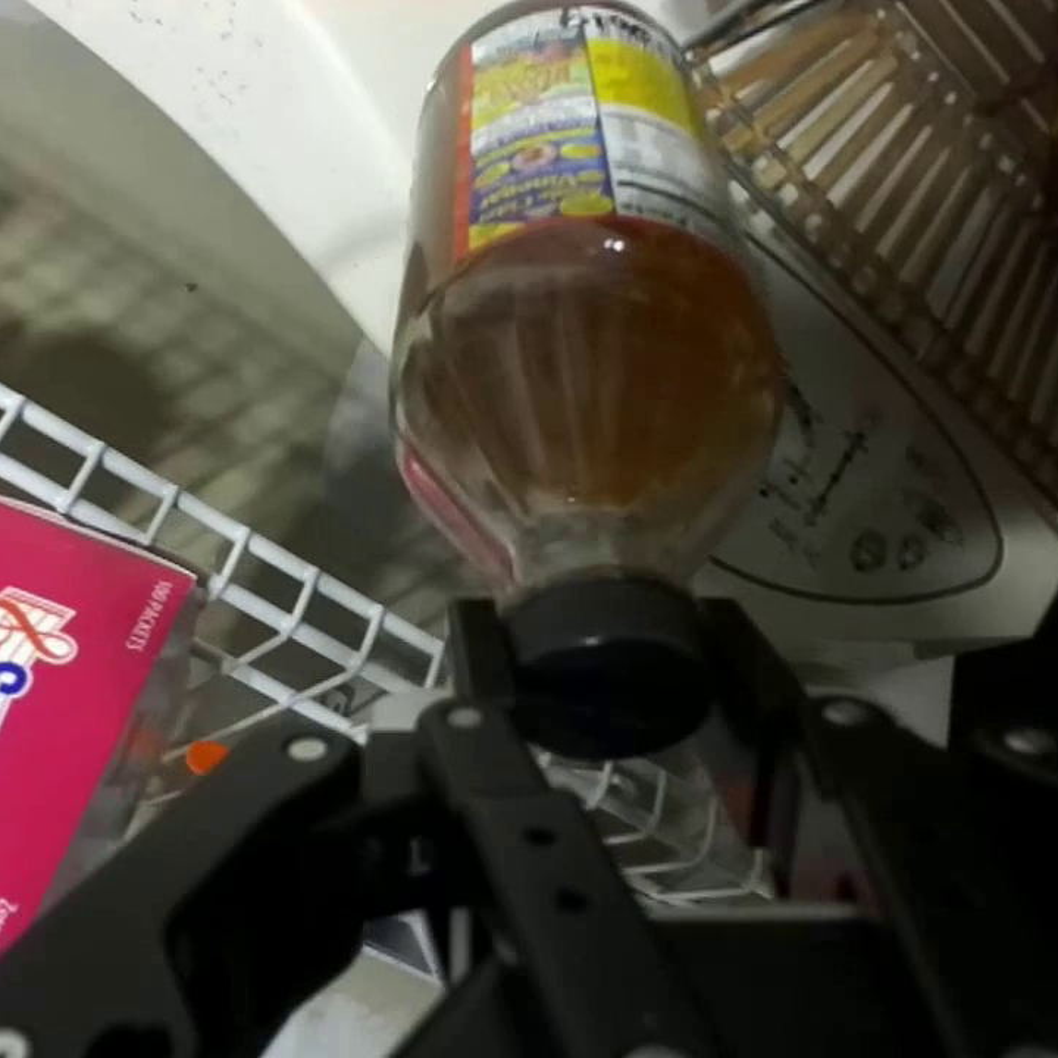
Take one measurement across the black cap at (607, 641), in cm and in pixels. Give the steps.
Real size: about 2.7 cm
Opposite edges: (600, 578), (620, 757)
Apparent size = sqrt((620 - 600)^2 + (757 - 578)^2) = 180 px
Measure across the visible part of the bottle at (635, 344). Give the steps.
Real size: about 7.0 cm
Opposite edges: (395, 336), (776, 350)
Apparent size = sqrt((776 - 395)^2 + (350 - 336)^2) = 381 px
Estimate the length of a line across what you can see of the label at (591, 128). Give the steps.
Real size: about 5.0 cm
Opposite edges: (461, 136), (699, 123)
Apparent size = sqrt((699 - 461)^2 + (136 - 123)^2) = 238 px
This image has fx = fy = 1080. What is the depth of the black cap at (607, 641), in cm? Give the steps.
Distance from the camera = focal length * real size / apparent size = 1080 * 2.7 / 180 = 16.2 cm
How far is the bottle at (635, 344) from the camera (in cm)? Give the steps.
Distance from the camera = focal length * real size / apparent size = 1080 * 7.0 / 381 = 19.8 cm
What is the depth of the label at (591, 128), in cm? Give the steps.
Distance from the camera = focal length * real size / apparent size = 1080 * 5.0 / 238 = 22.7 cm
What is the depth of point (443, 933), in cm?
11.8
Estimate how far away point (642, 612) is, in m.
0.153
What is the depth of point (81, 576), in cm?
29.1
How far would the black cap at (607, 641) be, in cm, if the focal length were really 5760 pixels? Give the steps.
Distance from the camera = focal length * real size / apparent size = 5760 * 2.7 / 180 = 86.4 cm
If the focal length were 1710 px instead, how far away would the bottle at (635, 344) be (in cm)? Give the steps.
Distance from the camera = focal length * real size / apparent size = 1710 * 7.0 / 381 = 31.4 cm
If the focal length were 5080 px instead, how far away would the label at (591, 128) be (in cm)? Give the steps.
Distance from the camera = focal length * real size / apparent size = 5080 * 5.0 / 238 = 106.7 cm
